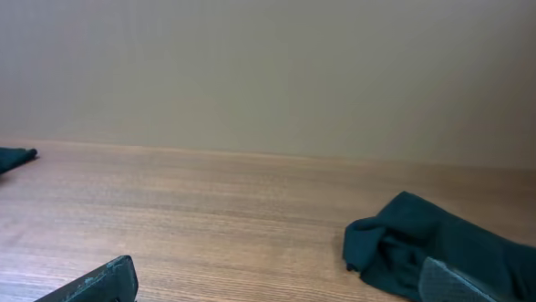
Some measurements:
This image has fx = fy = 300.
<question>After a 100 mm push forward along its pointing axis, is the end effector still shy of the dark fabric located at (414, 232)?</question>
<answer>Yes</answer>
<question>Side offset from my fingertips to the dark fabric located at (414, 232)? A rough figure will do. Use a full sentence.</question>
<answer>The horizontal offset in the image from the tool tip to the dark fabric located at (414, 232) is 14 cm to the right.</answer>
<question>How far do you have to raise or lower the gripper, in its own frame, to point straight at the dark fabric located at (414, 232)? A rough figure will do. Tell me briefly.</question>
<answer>You'd move 14 cm down.</answer>
